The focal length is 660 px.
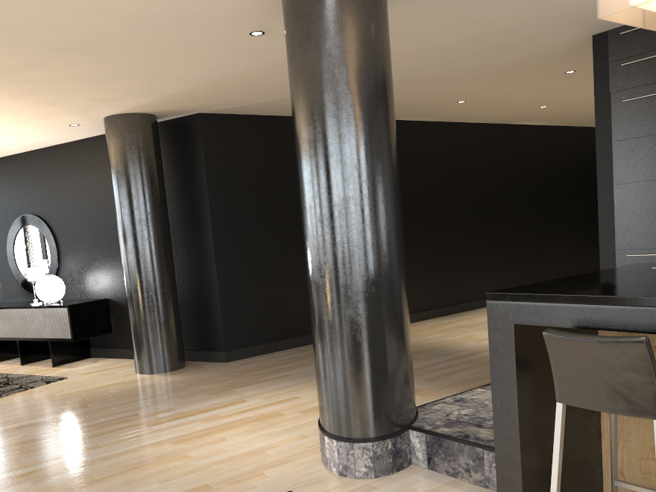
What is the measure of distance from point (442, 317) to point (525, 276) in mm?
2103

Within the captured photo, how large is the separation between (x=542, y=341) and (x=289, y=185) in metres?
5.53

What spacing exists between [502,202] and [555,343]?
27.2 feet

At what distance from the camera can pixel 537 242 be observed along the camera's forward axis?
10.8 metres

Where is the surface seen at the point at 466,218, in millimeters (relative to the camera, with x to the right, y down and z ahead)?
(2023, -399, 9769)

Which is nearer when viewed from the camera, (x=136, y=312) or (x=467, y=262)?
(x=136, y=312)

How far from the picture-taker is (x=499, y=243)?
33.5ft

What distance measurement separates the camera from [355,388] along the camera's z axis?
3507mm

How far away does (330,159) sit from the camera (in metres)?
3.49

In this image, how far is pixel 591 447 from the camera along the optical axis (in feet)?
9.33

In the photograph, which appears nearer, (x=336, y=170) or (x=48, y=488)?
(x=336, y=170)

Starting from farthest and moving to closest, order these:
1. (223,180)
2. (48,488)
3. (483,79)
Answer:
1. (223,180)
2. (483,79)
3. (48,488)

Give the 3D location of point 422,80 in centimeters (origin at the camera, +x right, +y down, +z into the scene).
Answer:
(93, -161, 670)

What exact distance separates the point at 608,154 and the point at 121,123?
15.3ft

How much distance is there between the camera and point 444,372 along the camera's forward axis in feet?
19.4

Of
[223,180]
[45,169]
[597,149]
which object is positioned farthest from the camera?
[45,169]

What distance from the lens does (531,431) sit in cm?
259

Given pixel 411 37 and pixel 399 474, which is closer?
pixel 399 474

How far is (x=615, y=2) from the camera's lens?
8.08 feet

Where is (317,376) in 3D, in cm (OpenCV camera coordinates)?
(-6, 76, 377)

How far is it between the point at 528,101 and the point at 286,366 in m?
4.59

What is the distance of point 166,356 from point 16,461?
2711mm

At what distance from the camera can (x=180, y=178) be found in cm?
742
